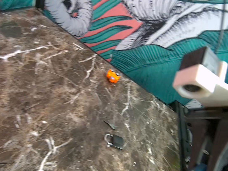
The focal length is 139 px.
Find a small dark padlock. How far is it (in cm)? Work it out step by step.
Pixel: (114, 141)
Opposite edges: (104, 137), (123, 144)
Apparent size = √((123 - 104)² + (144 - 137)²) = 20 px
Real size ≈ 5.2 cm
Distance = focal length · real size / apparent size = 139 · 5.2 / 20 = 36.1 cm
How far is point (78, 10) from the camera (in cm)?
57.6
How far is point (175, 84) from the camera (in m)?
0.168
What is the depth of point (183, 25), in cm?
48.4
